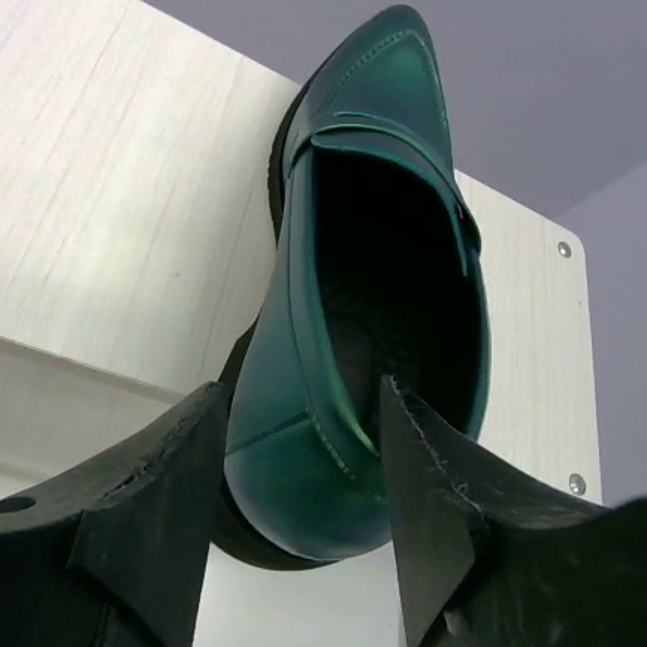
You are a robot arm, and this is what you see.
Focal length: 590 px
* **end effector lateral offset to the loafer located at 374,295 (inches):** right by 1.1
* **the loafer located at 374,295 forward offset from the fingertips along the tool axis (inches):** 3.3
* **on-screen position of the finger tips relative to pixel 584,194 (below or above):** below
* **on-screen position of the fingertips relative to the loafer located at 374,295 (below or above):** below
